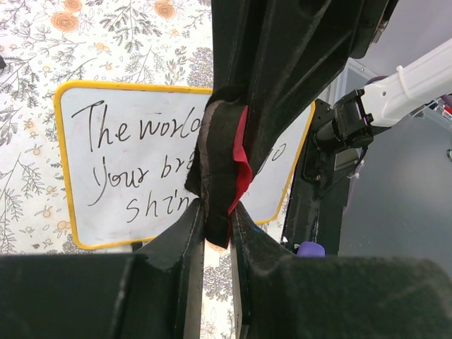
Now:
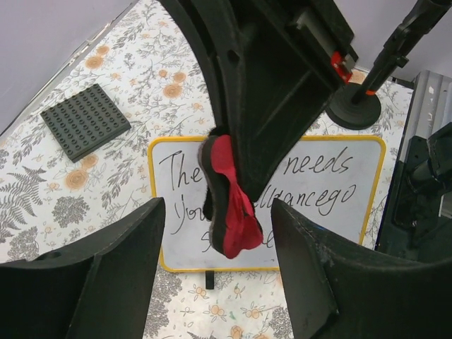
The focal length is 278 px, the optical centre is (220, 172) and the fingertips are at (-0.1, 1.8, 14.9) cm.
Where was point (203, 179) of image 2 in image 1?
[131, 138]
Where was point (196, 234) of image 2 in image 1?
[121, 203]
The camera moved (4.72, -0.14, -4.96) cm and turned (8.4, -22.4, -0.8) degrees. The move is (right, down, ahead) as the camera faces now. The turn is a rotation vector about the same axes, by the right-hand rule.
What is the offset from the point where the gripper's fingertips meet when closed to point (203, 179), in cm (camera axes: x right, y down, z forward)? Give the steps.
Same point in image 1: (131, 138)
Lens distortion: small
With the camera's turn undone = (131, 138) rotated by (-8.4, 22.4, 0.8) degrees = (243, 180)
Shift in x = 243 - 203 = 40 px
Pixels from centre = 243 - 220 = 23 px
Depth = (focal length * move right - pixels from centre * move ahead) / shift = (278 * 4.72 - 23 * (-4.96)) / 40 = (1312.16 - (-114.08)) / 40 = 1426.24 / 40 = 35.7 cm
Right of the camera = (x - centre x) * depth / focal length = (203 - 220) * 35.7 / 278 = -2.2 cm
Down from the camera = (y - centre y) * depth / focal length = (179 - 172) * 35.7 / 278 = 0.9 cm
From the fingertips = (right, down, depth) - fingertips = (-2.2, 0.9, 35.7) - (-0.1, 1.8, 14.9) = (-2.1, -0.9, 20.8) cm
Is that point where the fingertips would close? no
